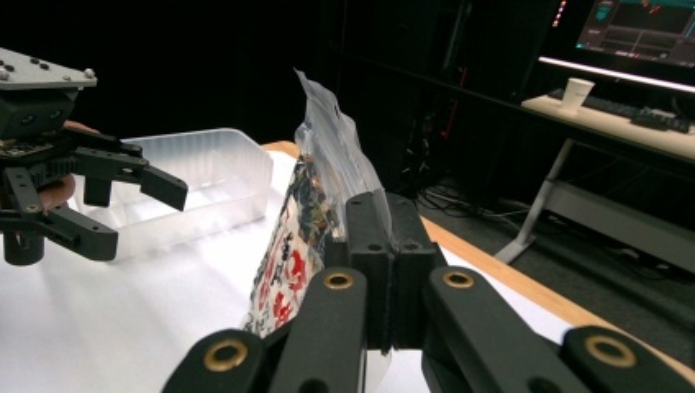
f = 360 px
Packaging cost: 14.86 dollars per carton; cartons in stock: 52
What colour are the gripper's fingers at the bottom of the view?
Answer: Black
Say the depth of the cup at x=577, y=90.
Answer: 46.0 inches.
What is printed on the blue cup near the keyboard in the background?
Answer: The cup is white, not blue.
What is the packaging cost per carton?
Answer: The packaging cost is 14.86 dollars per carton.
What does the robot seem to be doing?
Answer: Handling a plastic bag with its gripper
